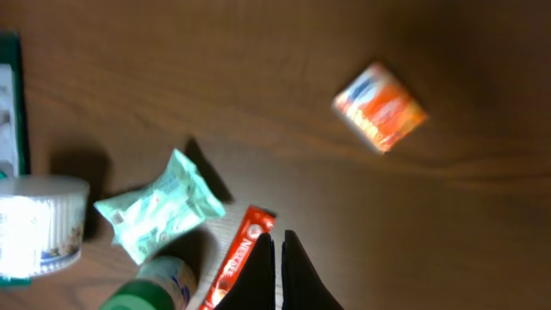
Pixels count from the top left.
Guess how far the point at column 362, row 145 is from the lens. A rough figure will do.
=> Approx. 0.30 m.
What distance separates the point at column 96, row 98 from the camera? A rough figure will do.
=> Approx. 0.32 m.
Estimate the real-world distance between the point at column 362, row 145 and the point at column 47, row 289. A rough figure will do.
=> Approx. 0.42 m.
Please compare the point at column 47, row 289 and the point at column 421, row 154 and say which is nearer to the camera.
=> The point at column 421, row 154.
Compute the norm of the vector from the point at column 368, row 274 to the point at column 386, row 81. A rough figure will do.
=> Approx. 0.20 m.
